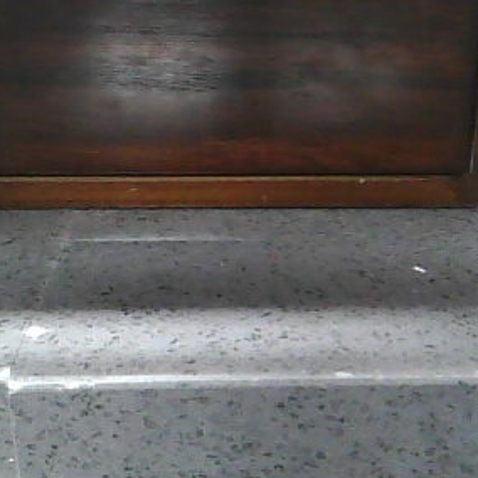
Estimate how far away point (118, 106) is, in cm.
33.0
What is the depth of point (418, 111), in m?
0.331
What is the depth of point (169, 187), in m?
0.345
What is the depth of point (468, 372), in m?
0.239
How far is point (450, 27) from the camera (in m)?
0.319
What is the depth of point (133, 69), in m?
0.325
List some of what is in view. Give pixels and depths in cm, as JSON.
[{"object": "lower wooden drawer", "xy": [246, 71], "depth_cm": 32.7}]
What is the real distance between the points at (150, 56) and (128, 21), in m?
0.016
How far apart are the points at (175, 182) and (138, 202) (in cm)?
1.8
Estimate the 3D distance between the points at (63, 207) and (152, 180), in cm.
3.9
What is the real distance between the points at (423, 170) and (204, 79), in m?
0.096
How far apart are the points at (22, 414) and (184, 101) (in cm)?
14.4
